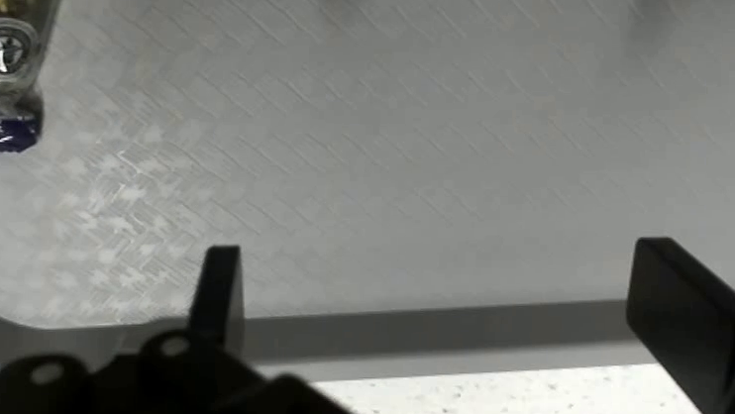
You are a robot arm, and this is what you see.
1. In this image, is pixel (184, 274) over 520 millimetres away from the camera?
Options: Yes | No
No
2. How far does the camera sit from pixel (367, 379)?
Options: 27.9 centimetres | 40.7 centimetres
27.9 centimetres
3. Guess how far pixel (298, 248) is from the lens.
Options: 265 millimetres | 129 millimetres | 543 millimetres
265 millimetres
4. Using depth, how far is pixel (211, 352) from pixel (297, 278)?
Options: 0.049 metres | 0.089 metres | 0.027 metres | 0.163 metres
0.163 metres
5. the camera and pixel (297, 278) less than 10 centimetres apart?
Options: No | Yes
No
